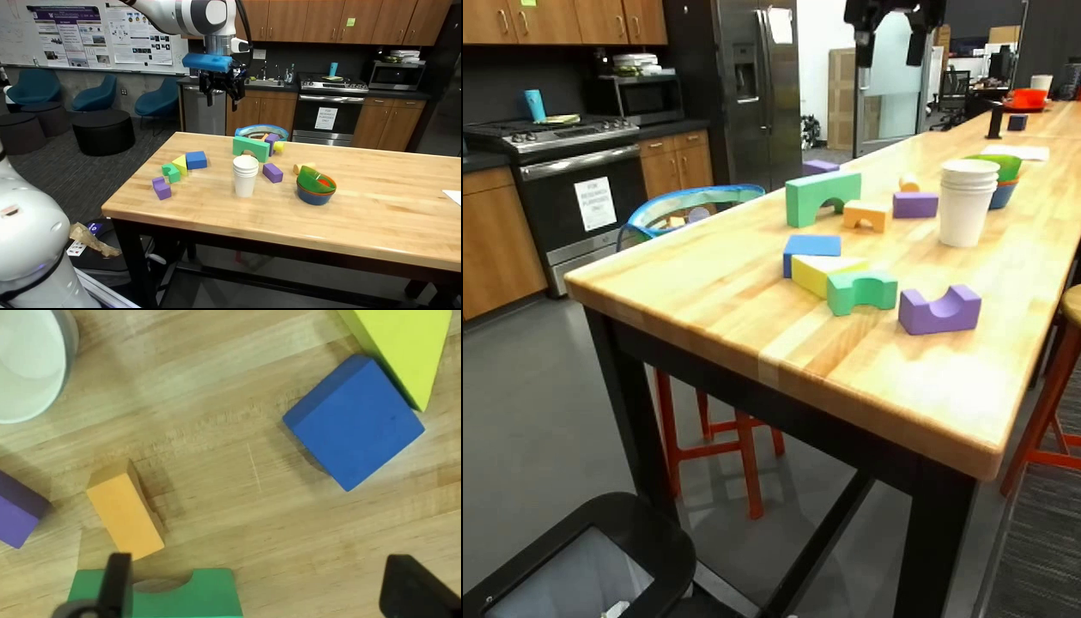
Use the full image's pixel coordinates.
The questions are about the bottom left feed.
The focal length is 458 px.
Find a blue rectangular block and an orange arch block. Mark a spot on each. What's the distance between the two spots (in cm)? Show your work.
Blue rectangular block: at (355, 423), depth ≈ 34.8 cm
Orange arch block: at (125, 510), depth ≈ 37.6 cm
Difference across the image ≈ 18.9 cm
Depth difference = 37.6 − 34.8 = 2.8 cm
Straight-line distance = √(difference across the image² + depth difference²) = √(18.9² + 2.8²) = 19.1 cm
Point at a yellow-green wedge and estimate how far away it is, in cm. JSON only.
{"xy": [405, 348], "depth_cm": 32.4}
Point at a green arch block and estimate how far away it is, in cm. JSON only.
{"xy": [205, 602], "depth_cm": 39.8}
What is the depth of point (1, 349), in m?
0.297
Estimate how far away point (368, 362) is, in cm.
33.2
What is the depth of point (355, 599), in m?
0.463
